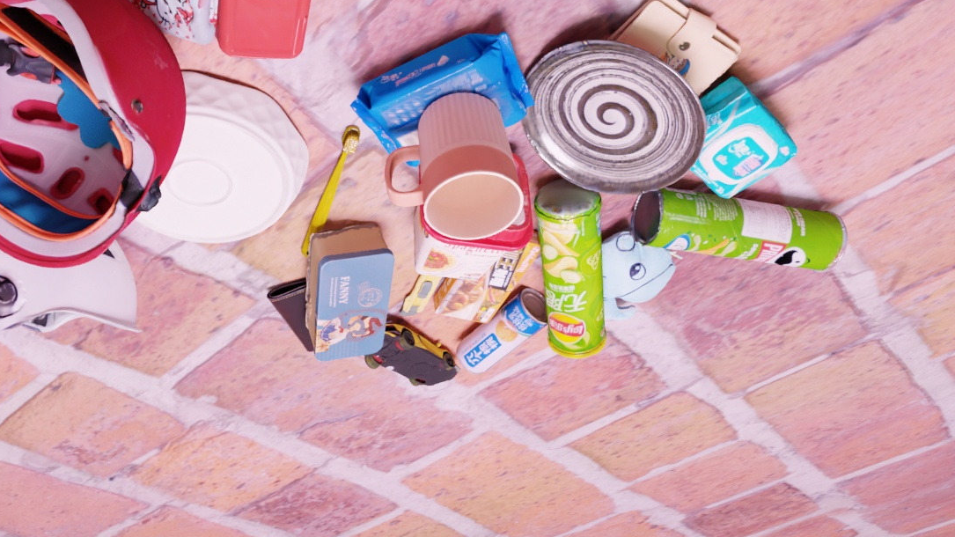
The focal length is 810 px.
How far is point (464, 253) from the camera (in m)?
0.783
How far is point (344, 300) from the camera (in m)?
0.894
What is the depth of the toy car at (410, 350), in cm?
107.1
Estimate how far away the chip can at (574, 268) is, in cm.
91.3
